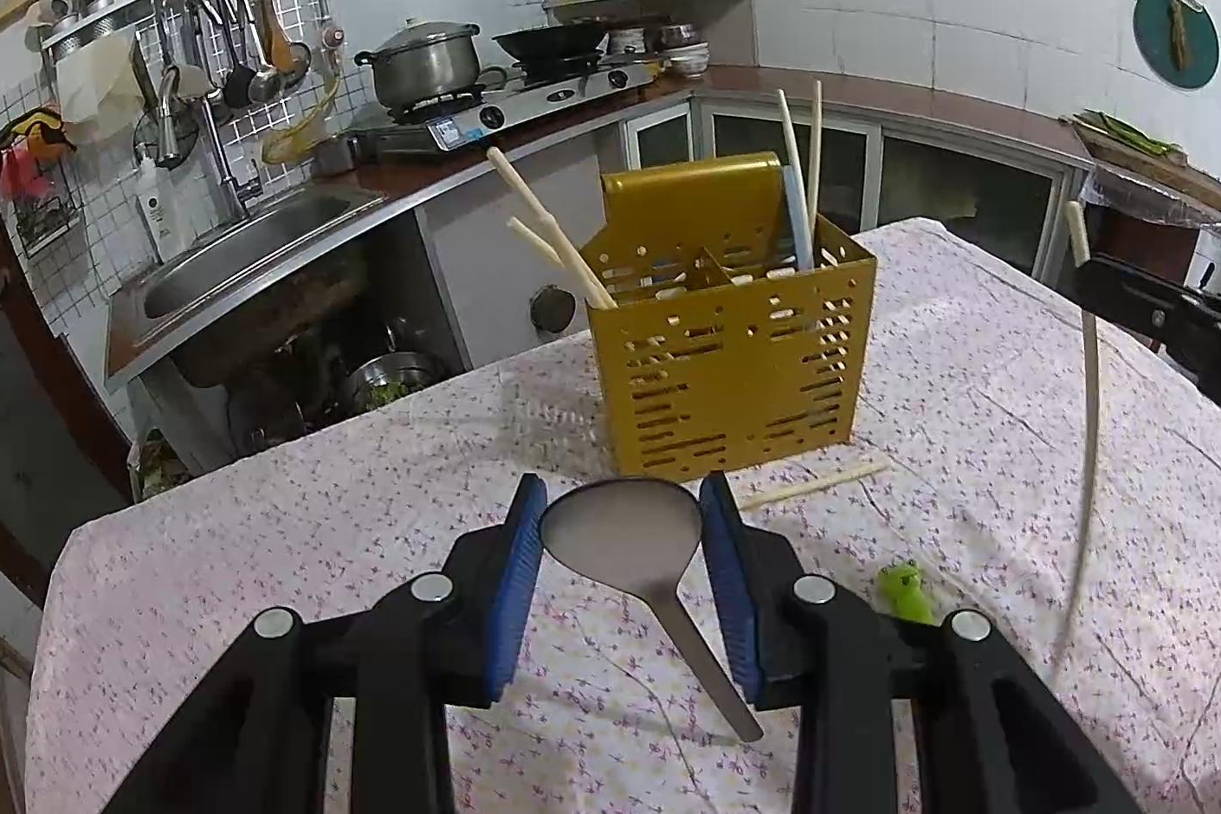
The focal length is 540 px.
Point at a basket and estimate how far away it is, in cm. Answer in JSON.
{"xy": [729, 355], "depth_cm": 26.7}
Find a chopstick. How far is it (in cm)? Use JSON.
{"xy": [599, 296], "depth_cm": 23.6}
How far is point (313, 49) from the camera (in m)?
1.026
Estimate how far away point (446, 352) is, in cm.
111.8
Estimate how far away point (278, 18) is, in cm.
90.2
